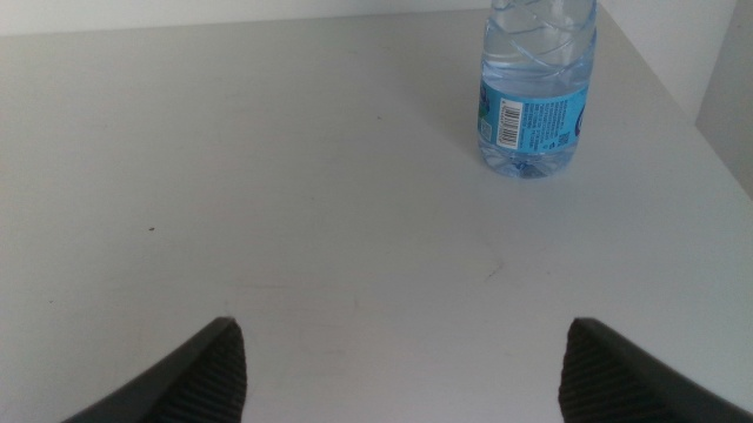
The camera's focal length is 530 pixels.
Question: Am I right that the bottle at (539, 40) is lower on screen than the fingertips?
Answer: No.

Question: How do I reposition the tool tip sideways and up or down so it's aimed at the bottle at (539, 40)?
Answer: Translate 8 centimetres right and 6 centimetres up.

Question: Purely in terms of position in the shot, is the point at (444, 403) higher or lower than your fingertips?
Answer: The point at (444, 403) is lower in the shot.

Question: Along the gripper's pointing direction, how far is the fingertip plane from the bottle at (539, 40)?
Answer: 21 centimetres in the pointing direction.

